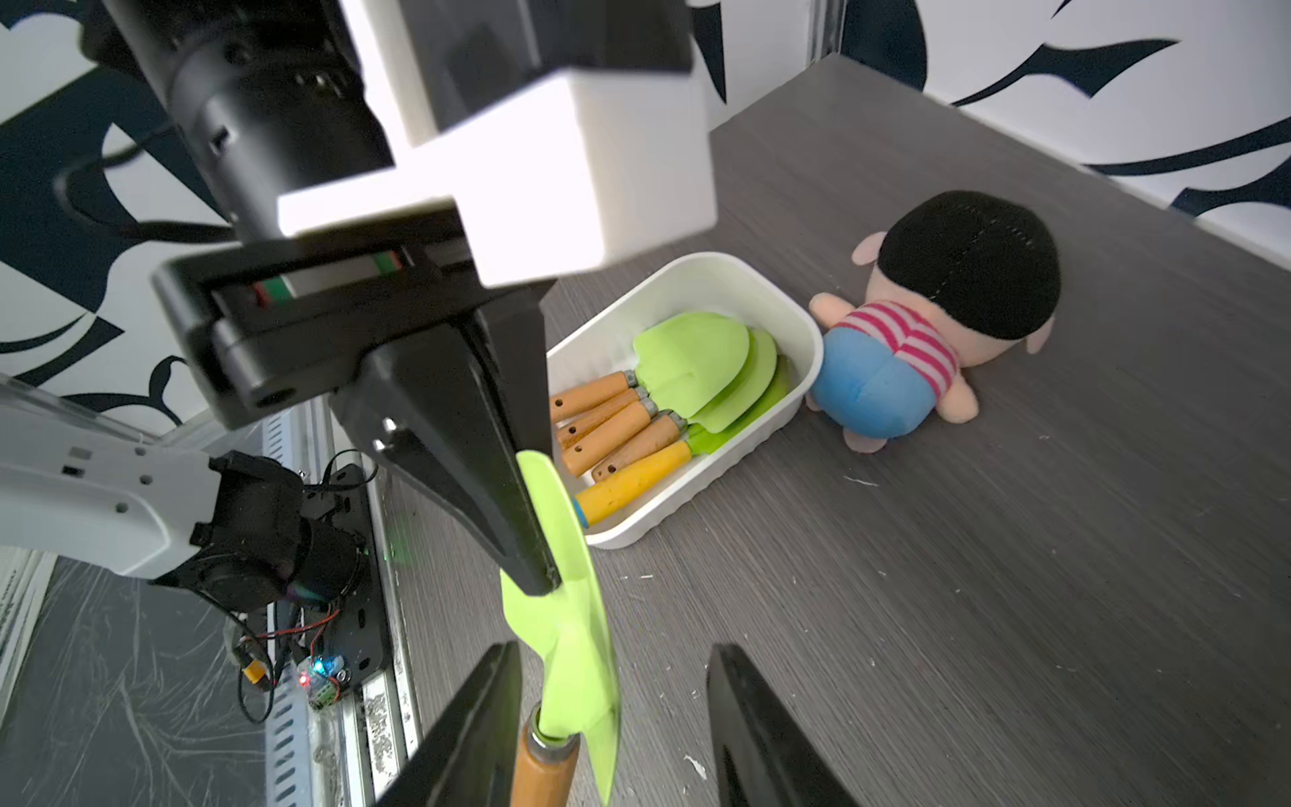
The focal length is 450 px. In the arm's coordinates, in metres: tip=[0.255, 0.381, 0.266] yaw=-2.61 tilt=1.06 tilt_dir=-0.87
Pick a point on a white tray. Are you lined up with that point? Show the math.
White tray: at (706, 281)
Going straight down, the gripper lands at: (727, 703)
Offset right in the picture: about 0.019 m (as if seen from straight overhead; perspective puts the point's pixel left of the landing spot)
Offset up in the picture: about 0.301 m
Picture right, in the arm's axes = (cos(yaw), sin(yaw)) = (cos(-2.61), sin(-2.61)) = (-0.862, -0.507)
Picture up, in the arm's axes = (-sin(yaw), cos(yaw)) = (0.507, -0.862)
Move = offset right * picture right + offset up * picture up = 0.019 * (-0.862, -0.507) + 0.301 * (0.507, -0.862) = (0.136, -0.269) m
Goal = tip + move = (0.255, 0.381) + (0.136, -0.269) = (0.391, 0.112) m
Length of the move = sqrt(0.136^2 + (-0.269)^2) = 0.301 m
Lined up (within 0.02 m)? 0.301 >= 0.02, so no
